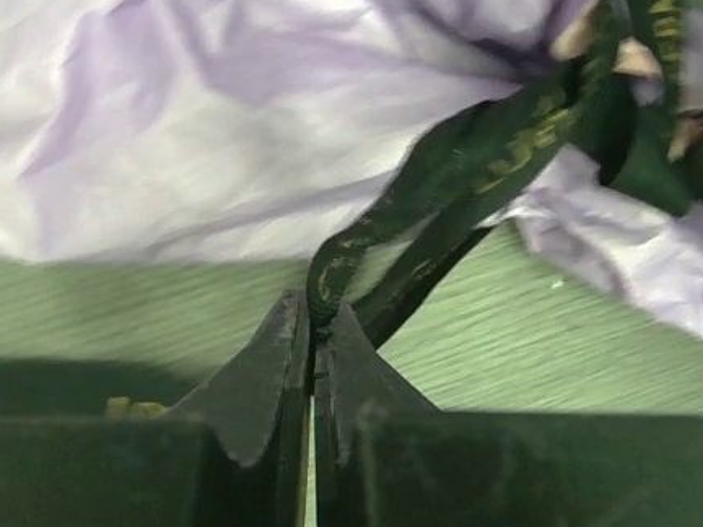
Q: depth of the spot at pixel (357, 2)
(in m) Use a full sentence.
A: The spot at pixel (357, 2) sits 0.207 meters from the camera.
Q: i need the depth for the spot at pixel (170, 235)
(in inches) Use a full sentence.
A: The spot at pixel (170, 235) has a depth from the camera of 8.4 inches.
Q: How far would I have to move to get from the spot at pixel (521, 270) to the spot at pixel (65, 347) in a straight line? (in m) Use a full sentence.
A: The vector from the spot at pixel (521, 270) to the spot at pixel (65, 347) has a length of 0.160 meters.
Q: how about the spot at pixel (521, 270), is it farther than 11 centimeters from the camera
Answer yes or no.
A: Yes
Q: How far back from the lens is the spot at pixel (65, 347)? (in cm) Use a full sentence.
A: From the viewpoint of this photo, the spot at pixel (65, 347) is 22.8 centimeters away.
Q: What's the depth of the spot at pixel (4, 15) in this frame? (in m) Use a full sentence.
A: The camera is separated from the spot at pixel (4, 15) by 0.181 meters.
